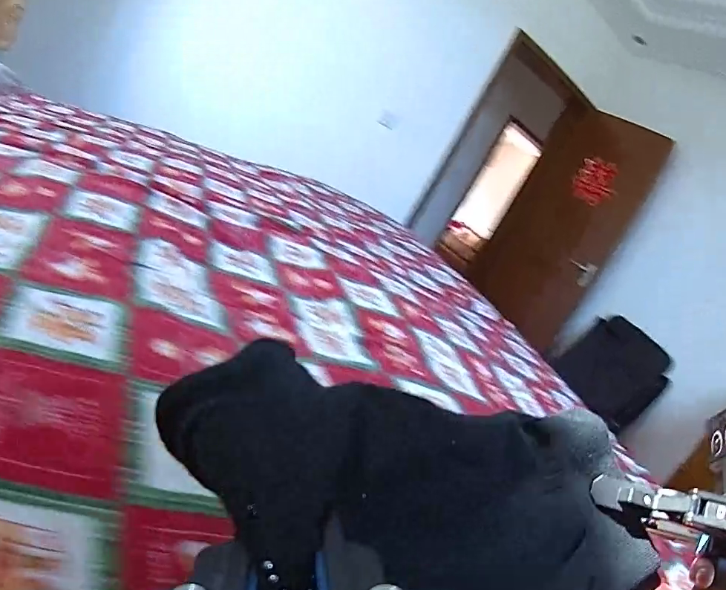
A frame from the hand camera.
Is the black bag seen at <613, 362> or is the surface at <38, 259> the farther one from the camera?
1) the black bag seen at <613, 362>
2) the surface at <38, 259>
1
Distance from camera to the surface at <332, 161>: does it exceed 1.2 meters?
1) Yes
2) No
1
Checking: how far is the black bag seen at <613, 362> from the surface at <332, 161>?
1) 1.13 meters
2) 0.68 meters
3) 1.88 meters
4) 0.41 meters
3
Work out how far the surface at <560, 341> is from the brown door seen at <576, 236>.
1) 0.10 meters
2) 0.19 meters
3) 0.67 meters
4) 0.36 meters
3
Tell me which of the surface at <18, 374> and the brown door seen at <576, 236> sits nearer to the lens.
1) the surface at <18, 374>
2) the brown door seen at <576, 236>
1
